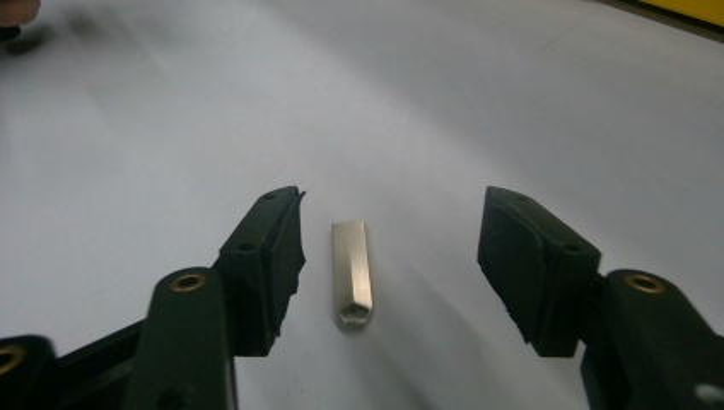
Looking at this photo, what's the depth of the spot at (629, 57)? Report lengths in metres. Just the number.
0.186
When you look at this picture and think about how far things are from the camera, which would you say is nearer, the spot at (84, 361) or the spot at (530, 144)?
spot at (84, 361)
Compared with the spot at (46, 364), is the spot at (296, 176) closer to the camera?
No.
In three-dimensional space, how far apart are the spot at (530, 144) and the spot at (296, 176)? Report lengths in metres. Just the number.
0.101
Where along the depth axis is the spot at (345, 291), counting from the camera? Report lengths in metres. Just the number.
0.124
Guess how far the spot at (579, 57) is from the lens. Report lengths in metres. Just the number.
0.190
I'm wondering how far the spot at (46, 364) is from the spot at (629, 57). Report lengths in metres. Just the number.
0.246
